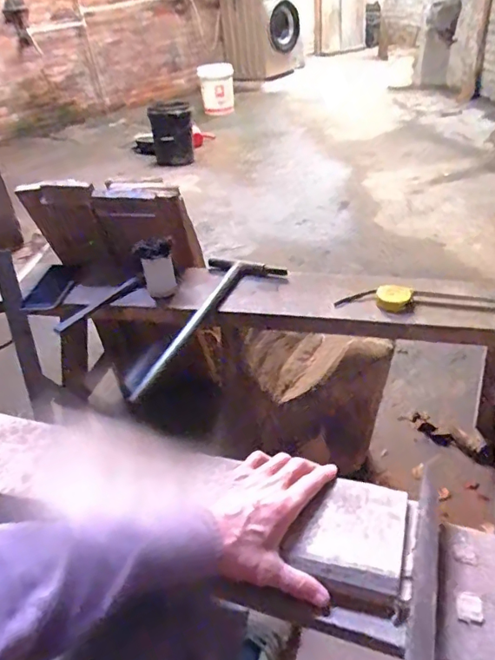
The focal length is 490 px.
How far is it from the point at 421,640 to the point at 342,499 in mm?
144

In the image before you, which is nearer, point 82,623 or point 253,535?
point 82,623

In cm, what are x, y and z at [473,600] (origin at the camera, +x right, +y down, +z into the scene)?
(20.3, 24.3, 44.0)

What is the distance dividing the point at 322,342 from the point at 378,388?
0.162 m

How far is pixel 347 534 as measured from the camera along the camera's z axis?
1.543 ft

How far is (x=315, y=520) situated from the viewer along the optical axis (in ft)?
1.585

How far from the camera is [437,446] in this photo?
119.2 centimetres

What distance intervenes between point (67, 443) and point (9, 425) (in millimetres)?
93

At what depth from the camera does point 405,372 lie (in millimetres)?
1564

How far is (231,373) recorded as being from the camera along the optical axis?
0.978m

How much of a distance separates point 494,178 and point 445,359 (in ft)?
4.991

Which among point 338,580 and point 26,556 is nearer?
point 26,556

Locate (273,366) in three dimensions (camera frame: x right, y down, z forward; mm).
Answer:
(55, 74, 1012)

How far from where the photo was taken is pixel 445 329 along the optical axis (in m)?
0.803

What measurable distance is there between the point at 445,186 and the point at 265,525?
8.703 ft

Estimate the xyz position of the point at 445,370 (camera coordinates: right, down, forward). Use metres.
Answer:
(0.608, 0.124, 1.502)

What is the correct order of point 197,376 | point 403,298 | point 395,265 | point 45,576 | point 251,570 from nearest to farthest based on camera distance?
1. point 45,576
2. point 251,570
3. point 403,298
4. point 197,376
5. point 395,265

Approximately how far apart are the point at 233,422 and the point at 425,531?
0.553 m

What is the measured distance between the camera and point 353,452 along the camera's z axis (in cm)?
103.8

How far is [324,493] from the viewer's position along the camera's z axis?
1.669ft

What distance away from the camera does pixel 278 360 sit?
1.026 m

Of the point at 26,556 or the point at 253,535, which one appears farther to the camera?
the point at 253,535

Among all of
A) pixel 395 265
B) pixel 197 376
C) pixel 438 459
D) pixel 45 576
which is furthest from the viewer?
pixel 395 265
